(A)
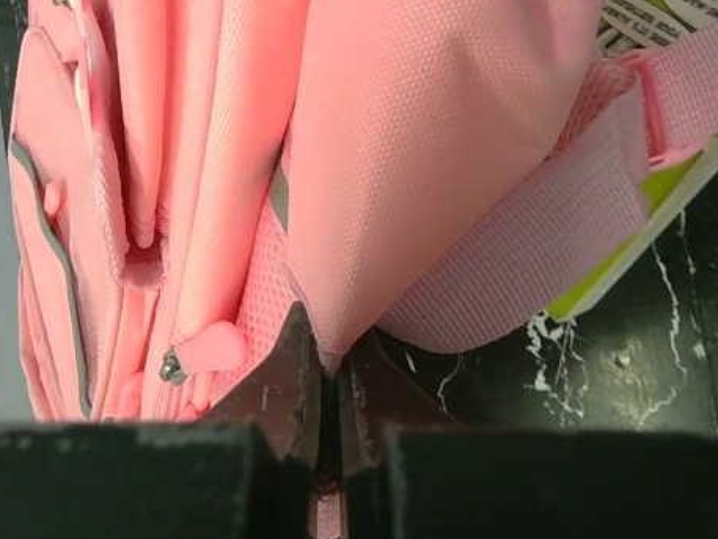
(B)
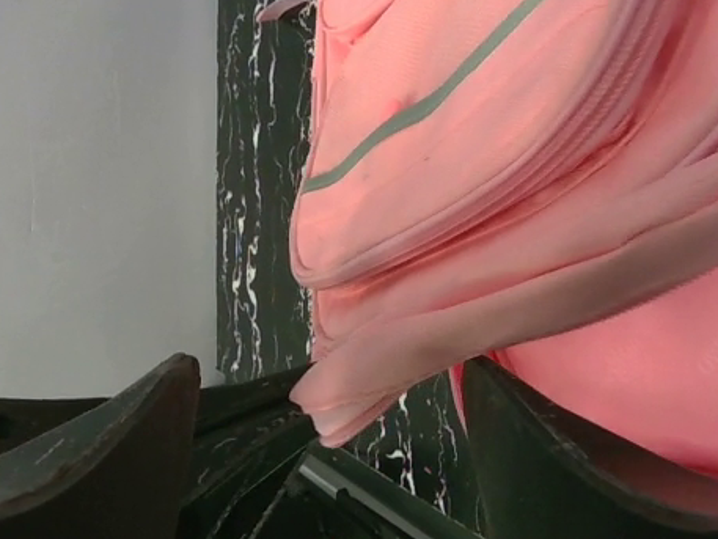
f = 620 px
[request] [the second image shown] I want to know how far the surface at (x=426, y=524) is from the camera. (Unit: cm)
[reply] 48.7 cm.
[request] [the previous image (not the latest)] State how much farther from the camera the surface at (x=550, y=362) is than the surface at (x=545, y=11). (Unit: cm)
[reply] 14.8 cm.
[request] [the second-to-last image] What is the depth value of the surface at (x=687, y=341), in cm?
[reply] 22.9 cm.
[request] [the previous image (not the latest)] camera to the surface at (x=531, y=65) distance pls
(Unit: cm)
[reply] 11.1 cm.
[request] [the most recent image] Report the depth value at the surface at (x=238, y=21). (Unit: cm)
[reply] 69.4 cm.
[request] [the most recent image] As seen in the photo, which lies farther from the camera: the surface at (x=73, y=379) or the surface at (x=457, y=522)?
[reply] The surface at (x=73, y=379).
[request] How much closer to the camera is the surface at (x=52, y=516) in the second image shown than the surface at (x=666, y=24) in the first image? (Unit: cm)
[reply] 12.3 cm.
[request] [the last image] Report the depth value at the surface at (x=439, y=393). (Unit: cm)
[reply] 46.8 cm.
